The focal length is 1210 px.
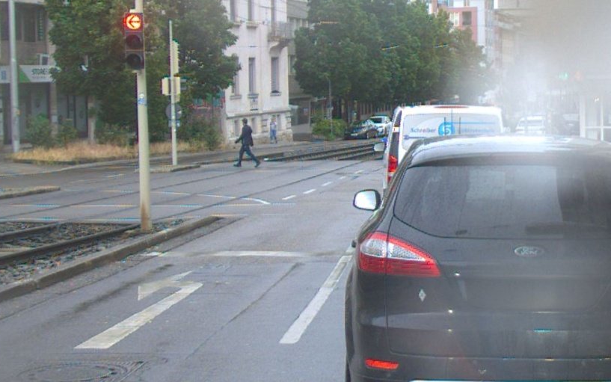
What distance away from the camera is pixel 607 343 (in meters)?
5.40

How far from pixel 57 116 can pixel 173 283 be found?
50.6 m

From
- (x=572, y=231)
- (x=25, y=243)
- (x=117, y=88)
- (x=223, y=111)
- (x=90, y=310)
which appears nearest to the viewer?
(x=572, y=231)

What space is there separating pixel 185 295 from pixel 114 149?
45.6m

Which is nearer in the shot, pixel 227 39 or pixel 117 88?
pixel 117 88

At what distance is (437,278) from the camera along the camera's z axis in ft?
17.8

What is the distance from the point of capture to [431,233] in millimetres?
5622

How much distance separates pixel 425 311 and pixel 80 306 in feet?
19.7

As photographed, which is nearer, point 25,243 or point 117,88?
point 25,243

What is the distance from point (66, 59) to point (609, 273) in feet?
170

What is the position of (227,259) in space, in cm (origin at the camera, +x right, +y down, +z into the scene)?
(-92, 79, 1494)

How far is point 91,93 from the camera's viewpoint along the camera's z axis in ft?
184

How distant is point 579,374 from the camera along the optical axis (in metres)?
5.37

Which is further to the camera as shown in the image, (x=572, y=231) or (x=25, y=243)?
(x=25, y=243)

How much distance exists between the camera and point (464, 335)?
549 centimetres

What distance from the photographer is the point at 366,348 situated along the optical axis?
569 cm

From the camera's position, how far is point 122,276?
13.4 m

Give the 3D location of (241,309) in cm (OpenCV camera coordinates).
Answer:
(-55, 98, 1079)

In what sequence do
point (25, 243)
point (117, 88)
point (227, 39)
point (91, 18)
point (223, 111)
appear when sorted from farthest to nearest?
point (223, 111), point (227, 39), point (117, 88), point (91, 18), point (25, 243)

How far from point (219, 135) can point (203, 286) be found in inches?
2169

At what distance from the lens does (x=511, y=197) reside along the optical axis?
18.1ft

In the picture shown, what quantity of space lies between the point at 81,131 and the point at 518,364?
60745 millimetres

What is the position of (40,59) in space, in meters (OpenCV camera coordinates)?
(-12.41, -5.97, 59.37)
